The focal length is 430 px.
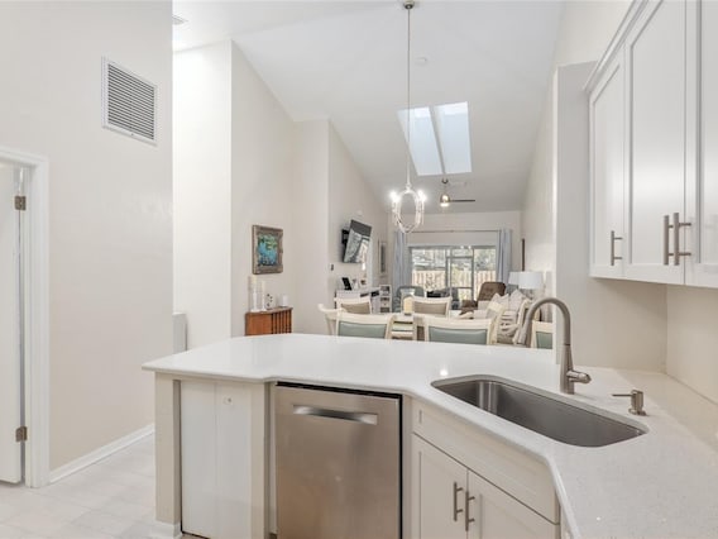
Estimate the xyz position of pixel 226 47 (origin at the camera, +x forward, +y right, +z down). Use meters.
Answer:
(5.07, -1.59, -2.66)

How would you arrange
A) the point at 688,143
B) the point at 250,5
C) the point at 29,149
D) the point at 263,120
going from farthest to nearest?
the point at 263,120 → the point at 250,5 → the point at 29,149 → the point at 688,143

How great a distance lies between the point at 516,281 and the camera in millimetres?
7344

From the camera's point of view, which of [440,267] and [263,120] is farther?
[440,267]

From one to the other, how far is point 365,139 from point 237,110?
9.09 feet

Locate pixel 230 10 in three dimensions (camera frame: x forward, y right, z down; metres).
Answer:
(4.46, -1.36, -2.73)

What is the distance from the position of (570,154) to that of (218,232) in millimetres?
4027

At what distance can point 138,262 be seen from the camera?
10.9 feet

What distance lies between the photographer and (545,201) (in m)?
5.85

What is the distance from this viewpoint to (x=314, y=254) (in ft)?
22.0

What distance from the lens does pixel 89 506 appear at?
7.74 feet

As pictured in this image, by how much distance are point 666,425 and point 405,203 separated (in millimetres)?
9020

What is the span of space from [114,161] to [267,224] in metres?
2.84

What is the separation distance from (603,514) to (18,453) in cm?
314

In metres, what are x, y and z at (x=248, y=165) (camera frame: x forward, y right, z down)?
(5.43, -1.42, -1.34)

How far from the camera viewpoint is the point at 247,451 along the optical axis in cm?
191

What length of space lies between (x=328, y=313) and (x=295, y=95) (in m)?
3.45

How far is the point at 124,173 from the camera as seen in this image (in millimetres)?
3202

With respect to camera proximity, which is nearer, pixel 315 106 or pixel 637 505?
pixel 637 505

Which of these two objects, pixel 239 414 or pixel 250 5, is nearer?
pixel 239 414

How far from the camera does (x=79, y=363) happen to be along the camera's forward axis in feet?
9.22

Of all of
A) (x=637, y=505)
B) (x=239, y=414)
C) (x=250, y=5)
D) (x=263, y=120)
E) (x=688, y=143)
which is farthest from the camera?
(x=263, y=120)

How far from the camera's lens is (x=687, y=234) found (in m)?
1.08
